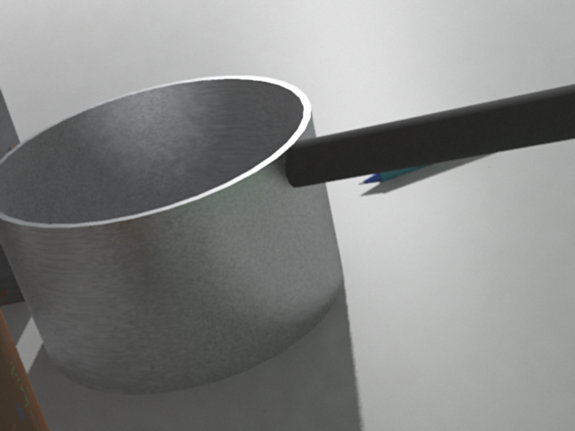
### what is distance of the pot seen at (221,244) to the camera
49.1cm

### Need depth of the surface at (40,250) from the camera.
49.7cm

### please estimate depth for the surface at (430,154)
46.6cm

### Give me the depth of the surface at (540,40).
82.1cm

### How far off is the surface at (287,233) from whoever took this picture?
51.4cm

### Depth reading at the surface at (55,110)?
93.0cm

